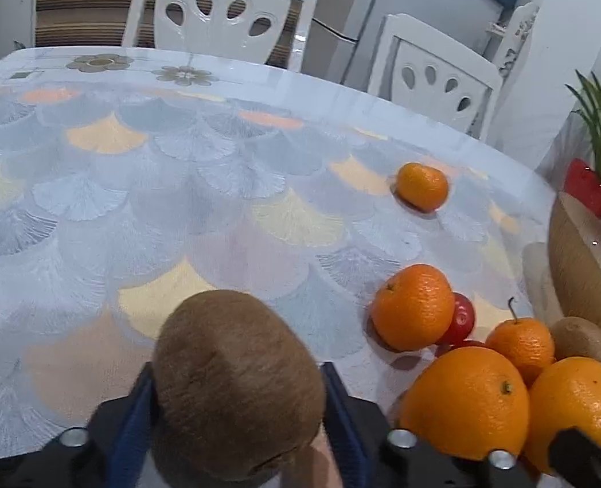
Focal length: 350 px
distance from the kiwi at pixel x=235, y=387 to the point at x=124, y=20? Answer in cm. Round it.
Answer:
Approximately 178 cm.
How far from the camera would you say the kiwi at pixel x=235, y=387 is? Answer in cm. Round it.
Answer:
It's 8 cm away.
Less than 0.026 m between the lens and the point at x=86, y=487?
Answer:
No
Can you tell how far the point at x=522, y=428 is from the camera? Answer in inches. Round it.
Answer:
Its depth is about 4 in.
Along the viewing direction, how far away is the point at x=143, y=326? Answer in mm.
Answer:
Roughly 128 mm from the viewpoint.
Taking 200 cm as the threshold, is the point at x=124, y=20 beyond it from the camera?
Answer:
No
